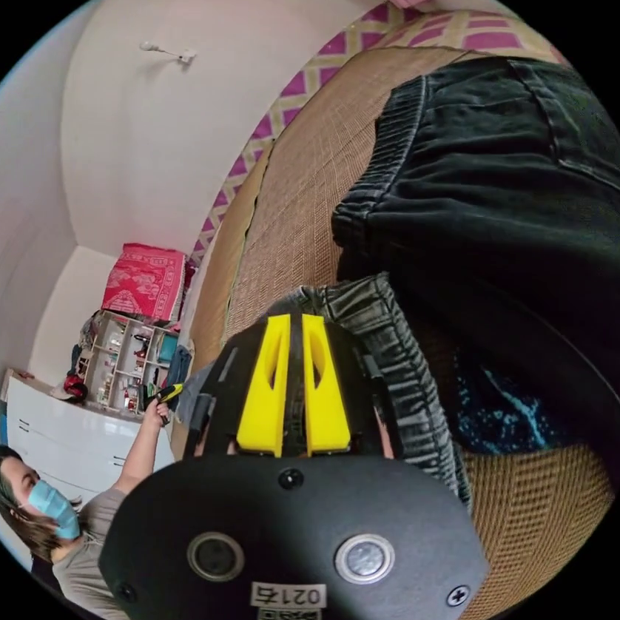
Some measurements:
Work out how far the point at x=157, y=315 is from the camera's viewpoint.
8.1 feet
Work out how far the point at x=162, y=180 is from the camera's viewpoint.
5.8 feet
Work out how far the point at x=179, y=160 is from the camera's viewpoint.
5.2 feet
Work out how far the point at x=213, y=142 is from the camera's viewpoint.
4.9 feet
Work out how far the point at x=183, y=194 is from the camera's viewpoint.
6.5 feet
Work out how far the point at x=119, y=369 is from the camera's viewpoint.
7.3 feet
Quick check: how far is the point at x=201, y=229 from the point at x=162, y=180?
2.8 feet
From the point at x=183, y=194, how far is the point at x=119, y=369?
8.6 feet
